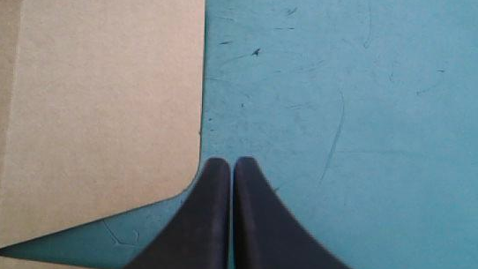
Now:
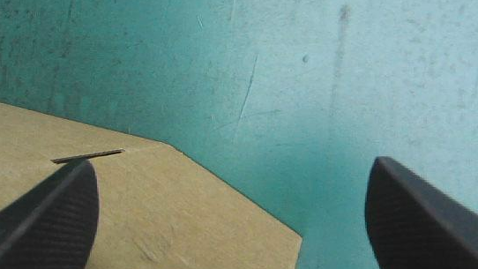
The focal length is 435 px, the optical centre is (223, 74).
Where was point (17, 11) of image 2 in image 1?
out of view
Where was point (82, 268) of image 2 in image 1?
on the gripper
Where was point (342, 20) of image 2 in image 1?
out of view
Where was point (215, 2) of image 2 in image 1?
out of view
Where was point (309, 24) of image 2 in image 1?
out of view
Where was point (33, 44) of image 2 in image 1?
out of view
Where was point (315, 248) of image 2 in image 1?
out of view
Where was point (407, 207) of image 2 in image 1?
on the gripper
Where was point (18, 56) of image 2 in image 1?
out of view
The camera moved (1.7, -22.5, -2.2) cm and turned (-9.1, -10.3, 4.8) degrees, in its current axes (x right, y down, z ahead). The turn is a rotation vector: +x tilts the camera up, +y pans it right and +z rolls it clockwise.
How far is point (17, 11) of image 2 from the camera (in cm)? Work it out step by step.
Same point in image 1: out of view, so can't triangulate
Estimated depth: about 33.1 cm
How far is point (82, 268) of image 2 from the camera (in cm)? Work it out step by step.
Same point in image 1: it moves with the camera, so can't triangulate
Estimated depth: about 11.2 cm
